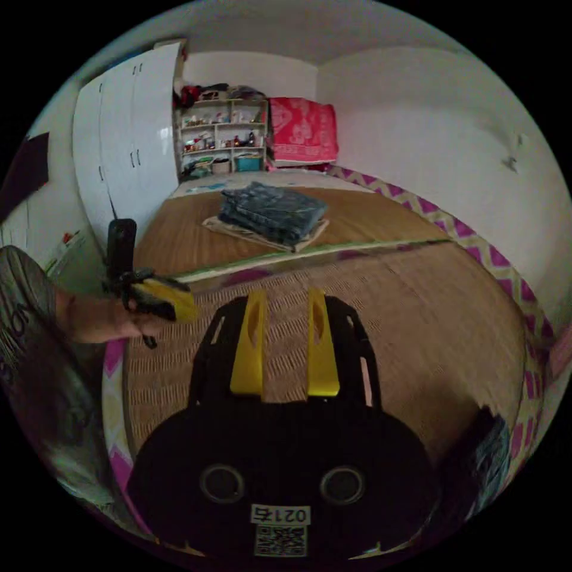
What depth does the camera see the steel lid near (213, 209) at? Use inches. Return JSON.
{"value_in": null}

Where in the image can you see a woven mat? Return JSON.
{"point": [381, 310]}

